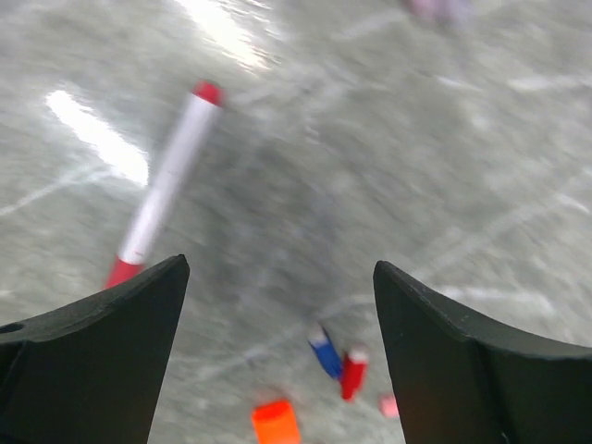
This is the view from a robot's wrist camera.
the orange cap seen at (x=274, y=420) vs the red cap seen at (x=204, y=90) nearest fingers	the red cap
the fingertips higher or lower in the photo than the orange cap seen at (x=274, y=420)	higher
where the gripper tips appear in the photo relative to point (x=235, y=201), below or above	below
